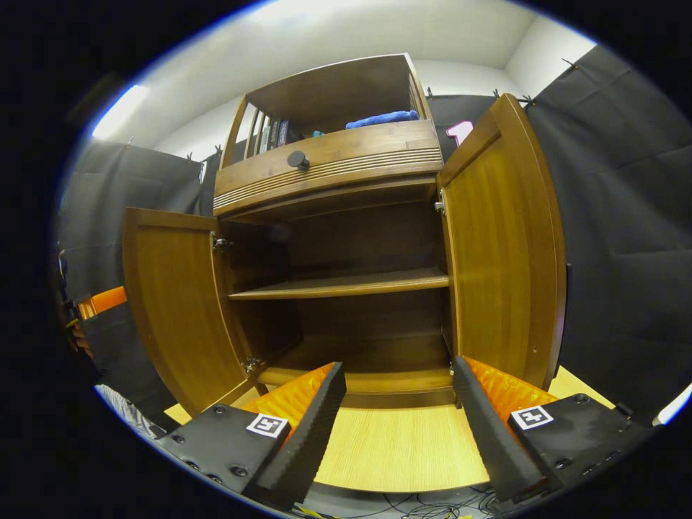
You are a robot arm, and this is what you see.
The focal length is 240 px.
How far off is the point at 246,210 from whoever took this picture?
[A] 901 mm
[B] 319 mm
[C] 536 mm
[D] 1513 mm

C

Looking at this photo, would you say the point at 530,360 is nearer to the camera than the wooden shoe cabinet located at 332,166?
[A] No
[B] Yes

B

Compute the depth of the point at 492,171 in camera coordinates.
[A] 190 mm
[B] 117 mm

A

